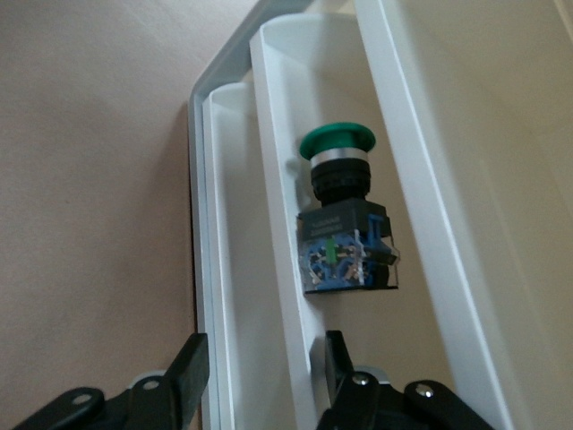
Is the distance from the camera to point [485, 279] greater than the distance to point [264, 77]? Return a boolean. false
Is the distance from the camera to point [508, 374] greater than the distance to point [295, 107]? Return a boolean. false
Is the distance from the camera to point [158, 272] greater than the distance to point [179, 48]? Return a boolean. false
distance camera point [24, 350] 15.7 centimeters
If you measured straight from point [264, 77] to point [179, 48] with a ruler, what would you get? 13.9 centimeters
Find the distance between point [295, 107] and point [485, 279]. 12.3 centimeters
